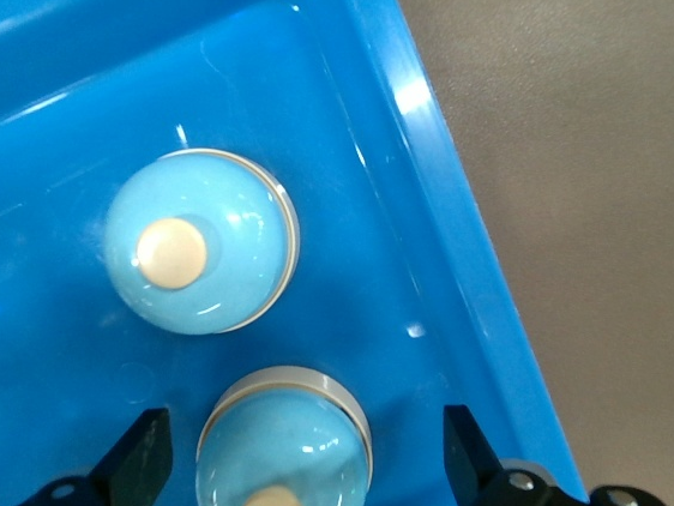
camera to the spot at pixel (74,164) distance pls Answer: 6.7in
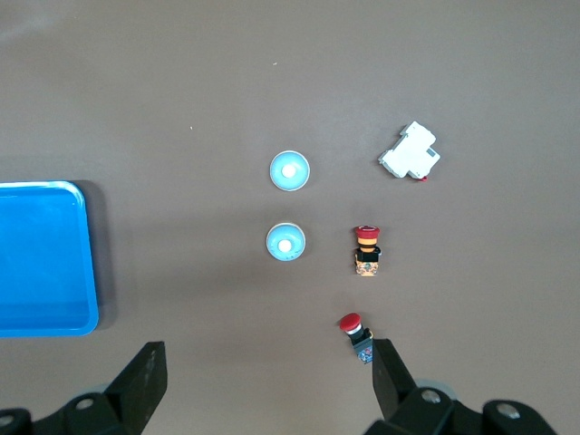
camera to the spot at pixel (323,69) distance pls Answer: 21.4in
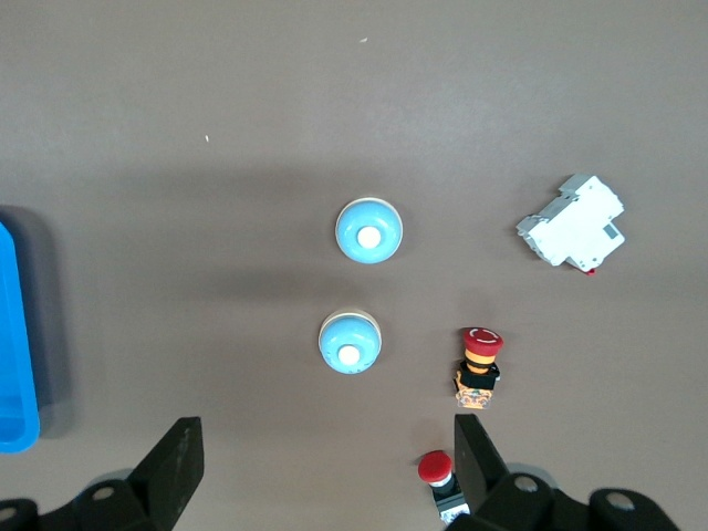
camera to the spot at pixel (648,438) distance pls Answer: 18.3in
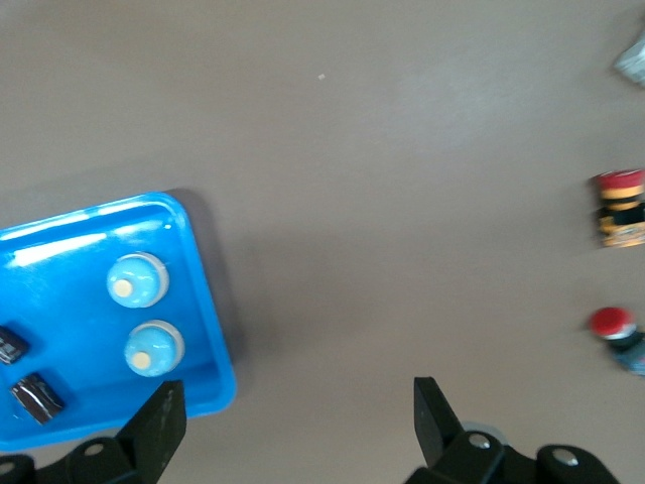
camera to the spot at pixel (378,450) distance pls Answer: 19.1in
